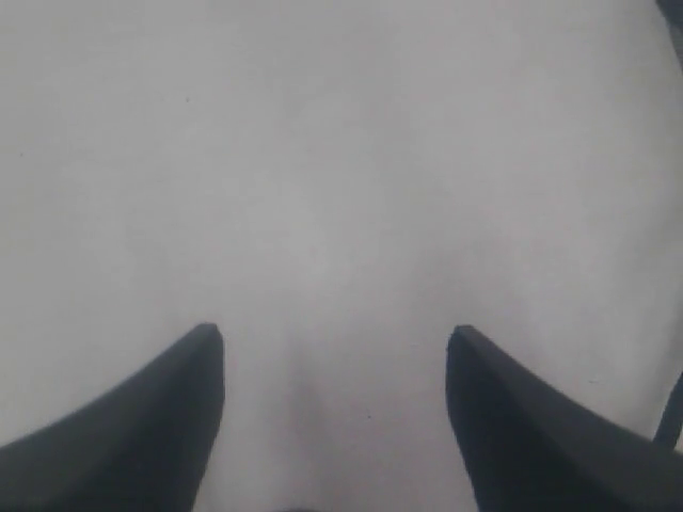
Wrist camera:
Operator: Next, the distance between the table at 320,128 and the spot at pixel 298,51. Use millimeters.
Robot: ~40 millimeters.
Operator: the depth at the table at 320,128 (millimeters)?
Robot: ~233 millimeters.
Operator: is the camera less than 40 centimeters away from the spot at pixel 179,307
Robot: Yes.
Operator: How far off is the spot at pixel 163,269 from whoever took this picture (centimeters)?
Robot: ~22.4 centimeters.
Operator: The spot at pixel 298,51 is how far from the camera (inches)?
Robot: ~9.5 inches.
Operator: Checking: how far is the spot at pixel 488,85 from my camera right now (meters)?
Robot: ~0.231 meters.
